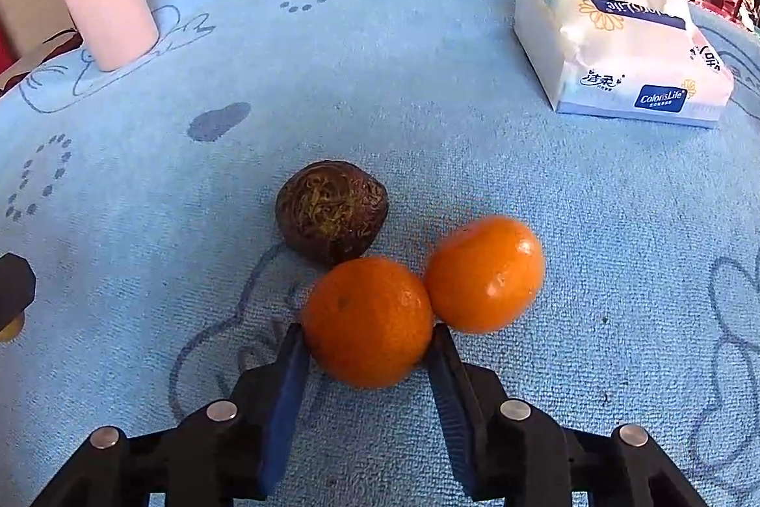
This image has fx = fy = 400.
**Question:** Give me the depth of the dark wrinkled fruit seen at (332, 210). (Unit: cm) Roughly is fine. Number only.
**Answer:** 13

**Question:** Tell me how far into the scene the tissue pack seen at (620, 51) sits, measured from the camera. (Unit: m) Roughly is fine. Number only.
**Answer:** 0.15

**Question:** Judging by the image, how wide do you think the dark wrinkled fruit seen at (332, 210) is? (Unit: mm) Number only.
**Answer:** 39

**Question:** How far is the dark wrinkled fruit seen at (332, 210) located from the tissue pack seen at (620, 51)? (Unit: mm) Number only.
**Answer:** 162

